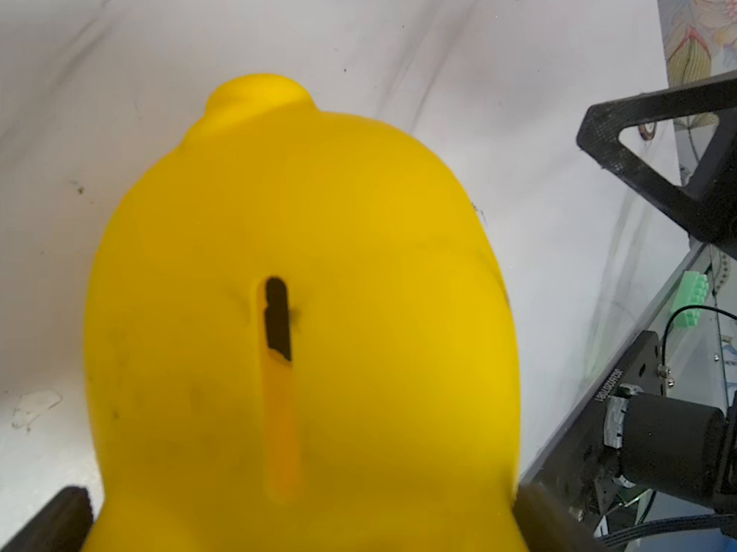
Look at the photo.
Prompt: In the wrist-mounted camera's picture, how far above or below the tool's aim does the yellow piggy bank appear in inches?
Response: Approximately 1.5 inches up.

